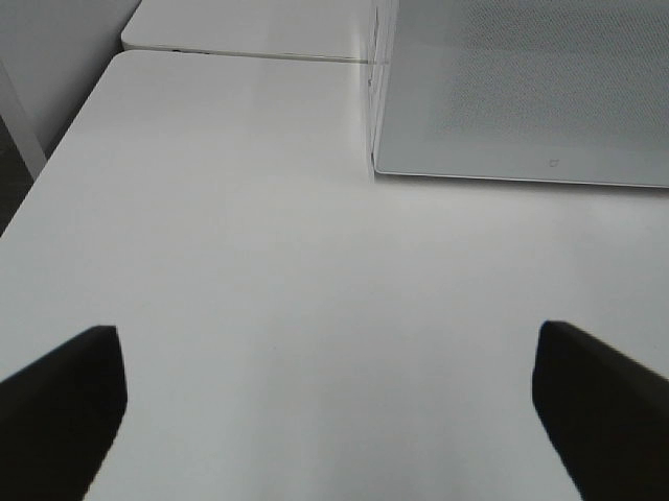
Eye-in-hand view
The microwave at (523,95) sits 38.8 cm from the gripper's fingertips.
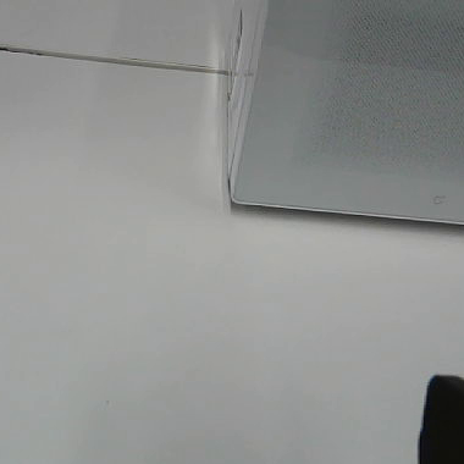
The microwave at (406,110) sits 37.0 cm from the gripper's fingertips.
